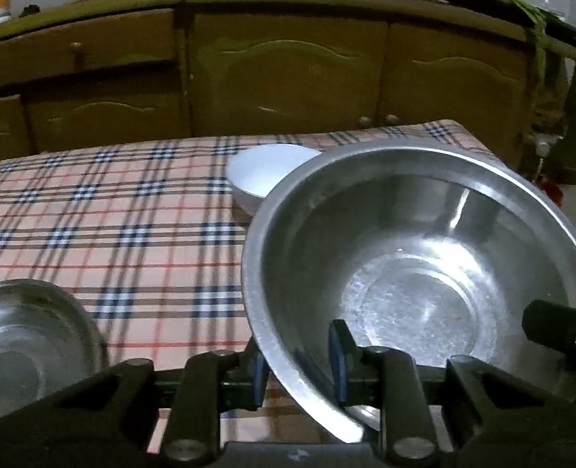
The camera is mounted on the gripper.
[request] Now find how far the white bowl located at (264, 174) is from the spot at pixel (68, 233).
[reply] Around 0.247 meters
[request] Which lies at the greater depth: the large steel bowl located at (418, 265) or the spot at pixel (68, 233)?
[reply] The spot at pixel (68, 233)
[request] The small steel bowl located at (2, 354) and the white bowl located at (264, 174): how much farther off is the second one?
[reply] Around 0.183 meters
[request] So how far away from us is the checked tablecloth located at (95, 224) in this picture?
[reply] Around 0.426 meters
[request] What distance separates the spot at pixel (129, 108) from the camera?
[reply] Around 0.706 meters
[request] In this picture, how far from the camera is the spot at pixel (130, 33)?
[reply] Around 0.595 meters
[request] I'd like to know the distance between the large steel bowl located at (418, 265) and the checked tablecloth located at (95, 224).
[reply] Around 0.379 meters
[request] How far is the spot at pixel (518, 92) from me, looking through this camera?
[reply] Around 0.712 meters
